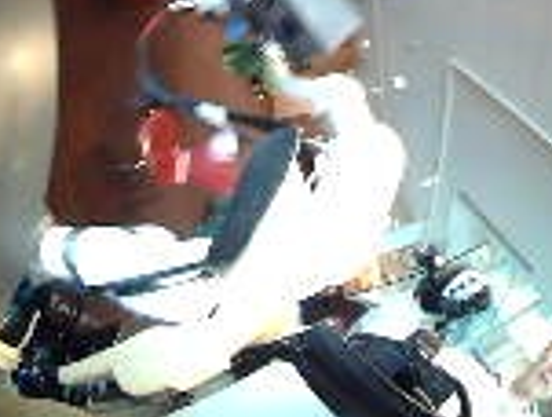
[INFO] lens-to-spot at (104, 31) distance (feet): 4.8
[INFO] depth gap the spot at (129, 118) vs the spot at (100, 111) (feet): 1.0
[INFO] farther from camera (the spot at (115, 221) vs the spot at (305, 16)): spot at (115, 221)
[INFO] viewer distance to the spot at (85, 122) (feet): 4.8
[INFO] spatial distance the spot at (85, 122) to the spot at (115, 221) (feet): 2.0
